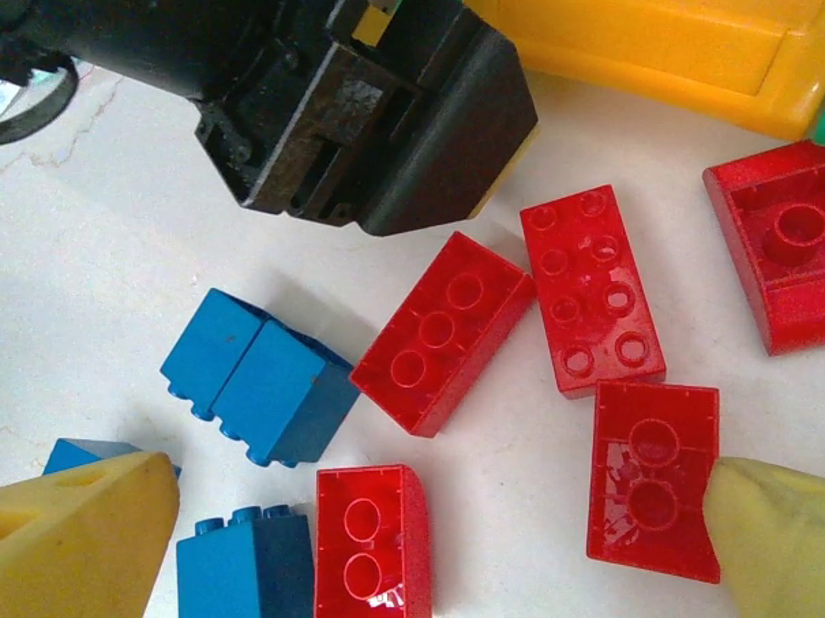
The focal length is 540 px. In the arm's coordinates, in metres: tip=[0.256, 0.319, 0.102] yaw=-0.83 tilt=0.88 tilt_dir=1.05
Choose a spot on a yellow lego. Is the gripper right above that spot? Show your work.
Yellow lego: pixel (743, 44)
Spot straight below the gripper: (536, 487)
Error right in the image ≈ 0.075 m
Error up in the image ≈ 0.117 m
Image right, in the arm's axes = (cos(yaw), sin(yaw)) = (cos(-0.83), sin(-0.83)) = (0.675, -0.738)
Image up, in the arm's axes = (-sin(yaw), cos(yaw)) = (0.738, 0.675)
Move = error right * image right + error up * image up = 0.075 * (0.675, -0.738) + 0.117 * (0.738, 0.675) = (0.137, 0.024) m
Goal = tip + move = (0.256, 0.319) + (0.137, 0.024) = (0.393, 0.343) m
Distance to move = sqrt(0.137^2 + 0.024^2) = 0.139 m
Lined up (within 0.02 m)? 0.139 >= 0.02, so no
